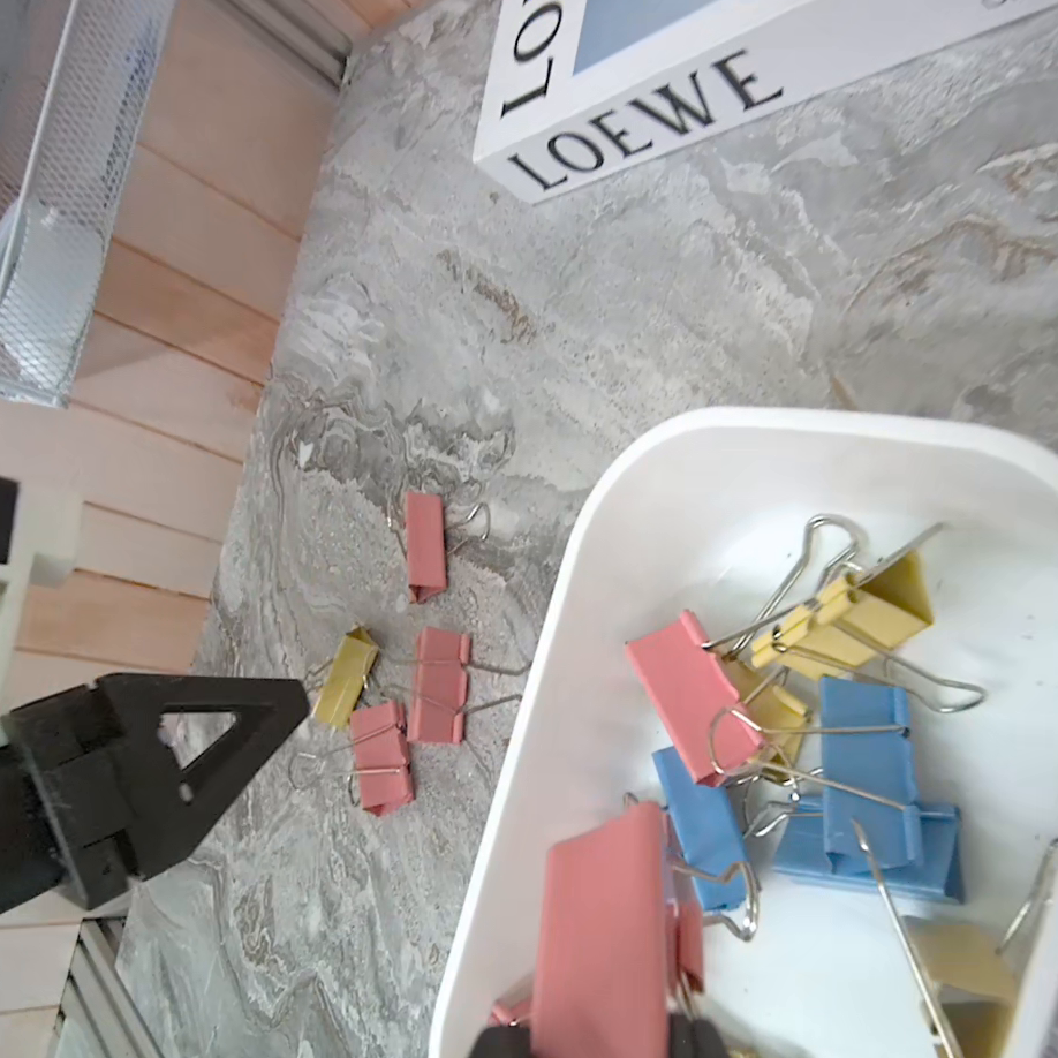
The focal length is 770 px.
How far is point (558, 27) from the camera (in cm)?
36.1
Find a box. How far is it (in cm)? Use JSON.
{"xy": [659, 42], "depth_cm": 31.4}
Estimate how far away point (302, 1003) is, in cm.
42.9
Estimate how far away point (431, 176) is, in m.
0.495
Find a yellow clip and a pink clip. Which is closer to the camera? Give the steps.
Yellow clip: pixel (360, 651), depth ~ 42.9 cm
Pink clip: pixel (682, 675), depth ~ 25.9 cm
Comparison: 25.9 < 42.9
Closer: pink clip
